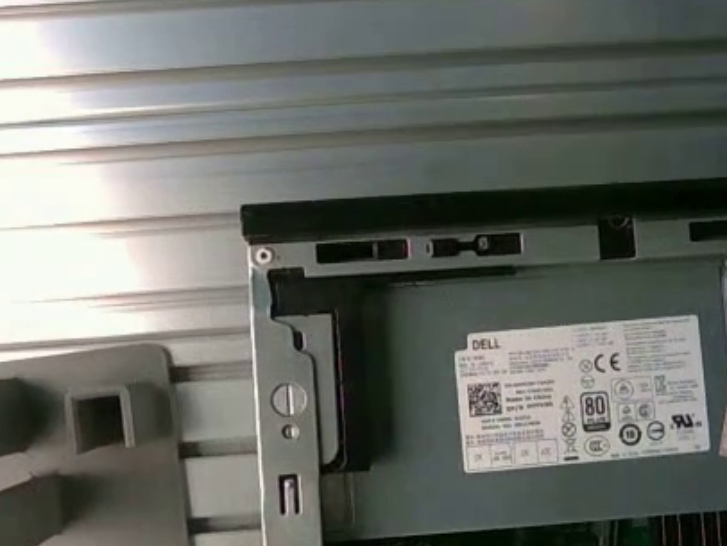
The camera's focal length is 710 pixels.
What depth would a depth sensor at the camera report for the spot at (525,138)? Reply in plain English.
In this image, the depth of the spot at (525,138) is roughly 38.5 cm.

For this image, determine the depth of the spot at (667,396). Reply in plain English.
The estimated depth of the spot at (667,396) from the camera is 21.8 cm.

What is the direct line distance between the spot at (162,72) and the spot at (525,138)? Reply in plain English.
Going straight from the spot at (162,72) to the spot at (525,138) covers 19.6 cm.

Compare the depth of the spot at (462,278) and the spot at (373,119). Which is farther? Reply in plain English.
Comparing how far the spot at (462,278) and the spot at (373,119) are from the camera, the farther is the spot at (373,119).

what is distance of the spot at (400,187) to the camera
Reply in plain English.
The camera is separated from the spot at (400,187) by 38.0 cm.

